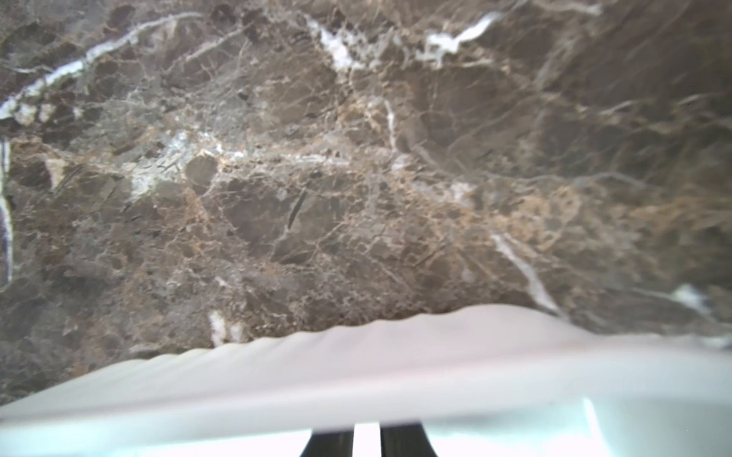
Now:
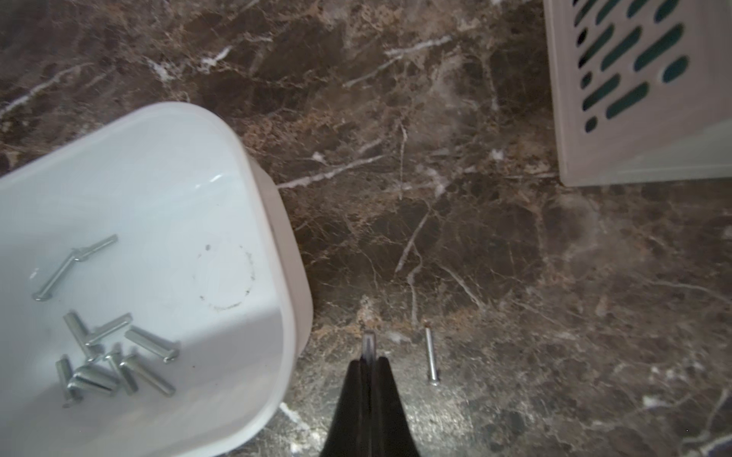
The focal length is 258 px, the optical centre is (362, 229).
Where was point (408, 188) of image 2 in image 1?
out of view
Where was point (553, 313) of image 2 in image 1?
out of view
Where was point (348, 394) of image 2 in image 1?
on the gripper
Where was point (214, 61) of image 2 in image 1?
[454, 42]
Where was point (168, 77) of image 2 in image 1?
[350, 62]
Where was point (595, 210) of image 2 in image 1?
out of view
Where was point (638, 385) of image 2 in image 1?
out of view
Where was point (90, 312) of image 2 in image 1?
out of view
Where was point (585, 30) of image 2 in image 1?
out of view
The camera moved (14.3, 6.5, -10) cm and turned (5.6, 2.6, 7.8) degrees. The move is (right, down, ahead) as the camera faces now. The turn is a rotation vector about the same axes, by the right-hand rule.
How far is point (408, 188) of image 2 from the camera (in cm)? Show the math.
Match in image 1: out of view, so can't triangulate
Depth: about 18.0 cm
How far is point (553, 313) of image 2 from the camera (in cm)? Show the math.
Match in image 1: out of view, so can't triangulate
Depth: about 16.2 cm
